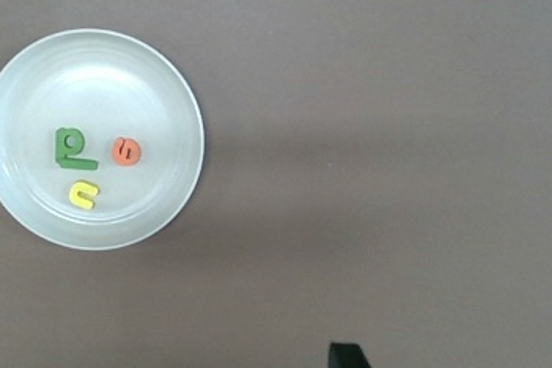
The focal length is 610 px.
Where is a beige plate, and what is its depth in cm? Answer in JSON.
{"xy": [93, 137], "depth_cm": 55.8}
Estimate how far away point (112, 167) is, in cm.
56.1
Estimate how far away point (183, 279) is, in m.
0.580
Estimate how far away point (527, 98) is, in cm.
55.0
